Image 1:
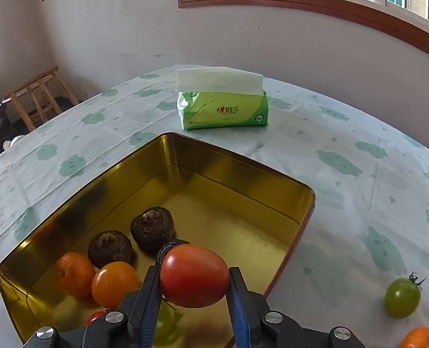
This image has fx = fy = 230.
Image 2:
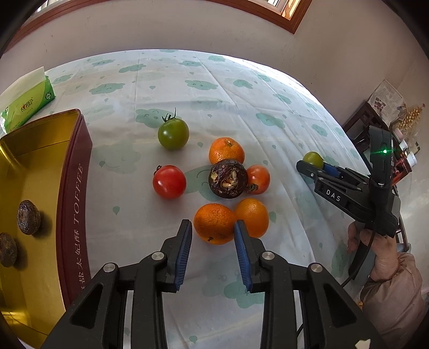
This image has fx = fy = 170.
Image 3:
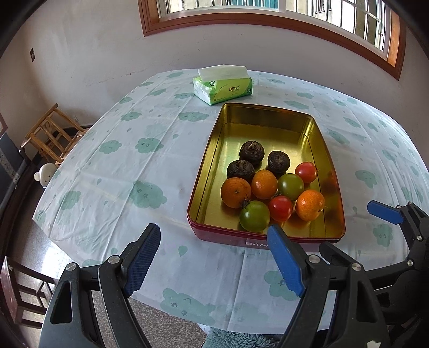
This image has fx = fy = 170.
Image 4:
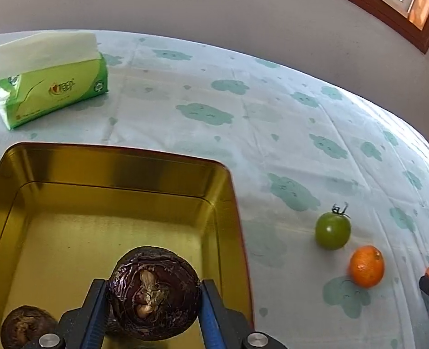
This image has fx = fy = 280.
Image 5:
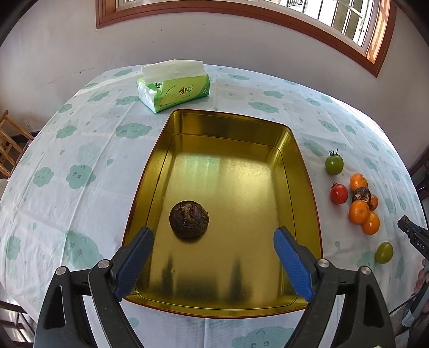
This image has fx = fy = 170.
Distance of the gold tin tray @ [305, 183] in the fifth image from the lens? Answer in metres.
~0.176 m
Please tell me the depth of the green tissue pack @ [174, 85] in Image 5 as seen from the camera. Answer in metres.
~0.283 m
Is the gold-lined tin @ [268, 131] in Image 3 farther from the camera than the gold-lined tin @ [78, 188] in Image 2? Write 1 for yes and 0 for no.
1
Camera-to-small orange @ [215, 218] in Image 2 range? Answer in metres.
~0.124 m
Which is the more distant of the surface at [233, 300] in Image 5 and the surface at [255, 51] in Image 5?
the surface at [255, 51] in Image 5
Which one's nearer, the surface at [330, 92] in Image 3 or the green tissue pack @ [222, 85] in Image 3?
the green tissue pack @ [222, 85] in Image 3
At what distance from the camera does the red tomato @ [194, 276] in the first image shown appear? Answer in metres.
~0.096 m
